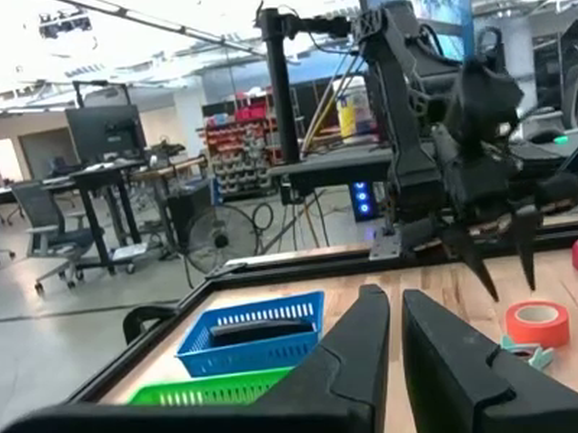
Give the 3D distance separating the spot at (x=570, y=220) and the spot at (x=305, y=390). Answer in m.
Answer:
0.80
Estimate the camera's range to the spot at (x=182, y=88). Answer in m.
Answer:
5.02
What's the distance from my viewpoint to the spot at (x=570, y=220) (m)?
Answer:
0.71
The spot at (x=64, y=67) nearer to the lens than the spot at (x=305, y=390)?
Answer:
No
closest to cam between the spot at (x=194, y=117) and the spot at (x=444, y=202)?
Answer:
spot at (x=444, y=202)
